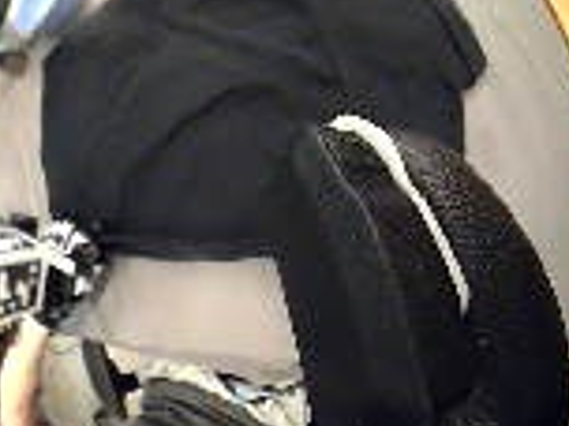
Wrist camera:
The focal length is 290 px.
**depth from camera for point (99, 371)
(Unit: metres)**
0.613 meters

**Need to know the nearer one: point (196, 76) or point (170, 416).**
Point (196, 76)

**More than 0.5 meters between the camera and point (95, 218)?**
No

**Can you tell me which is farther away, point (346, 102) or point (211, 184)?**
Point (211, 184)

**Under 0.2 meters from the camera, point (54, 20)?**
No

**Distance from point (54, 20) to point (211, 184)? (Unit: metres)**
0.380 meters

